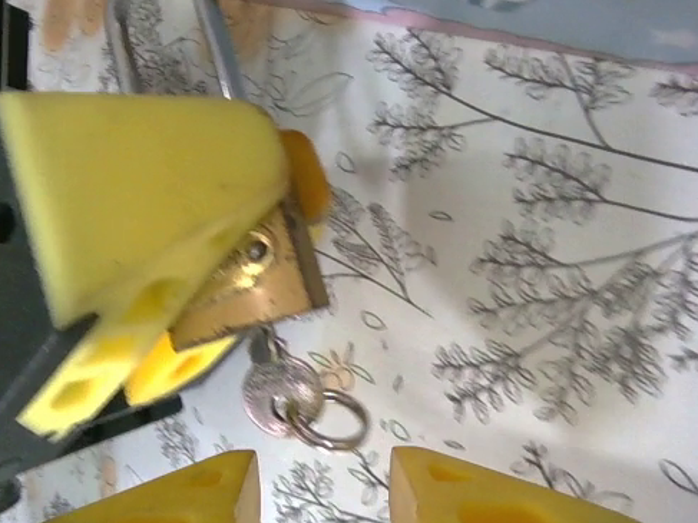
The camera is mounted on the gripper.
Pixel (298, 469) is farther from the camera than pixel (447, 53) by 2.1 centimeters.
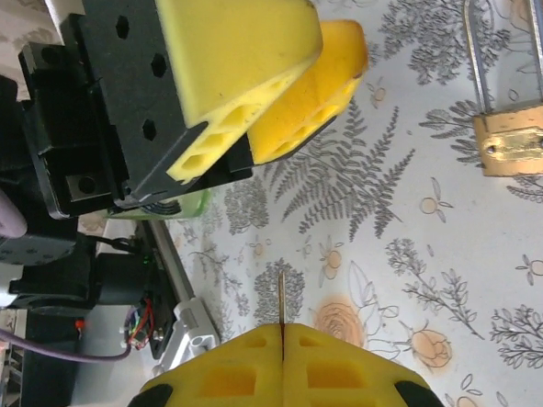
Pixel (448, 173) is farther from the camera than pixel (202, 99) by 7.9 centimeters.
